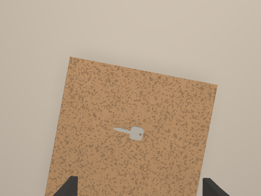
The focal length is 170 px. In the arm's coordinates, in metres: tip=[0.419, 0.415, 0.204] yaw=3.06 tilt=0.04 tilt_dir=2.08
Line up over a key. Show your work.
Key: pixel (132, 132)
Where the gripper would land: (131, 135)
Error right in the image ≈ 0.002 m
Error up in the image ≈ 0.006 m
Image right, in the arm's axes = (cos(yaw), sin(yaw)) = (cos(3.06), sin(3.06)) = (-0.997, 0.082)
Image up, in the arm's axes = (-sin(yaw), cos(yaw)) = (-0.082, -0.997)
Move = error right × image right + error up × image up = 0.002 × (-0.997, 0.082) + 0.006 × (-0.082, -0.997) = (-0.002, -0.006) m
New position = tip + move = (0.419, 0.415) + (-0.002, -0.006) = (0.417, 0.409) m
Distance to move = √((-0.002)² + (-0.006)²) = 0.006 m
Already lined up (within 0.02 m)? 0.006 < 0.02, so yes
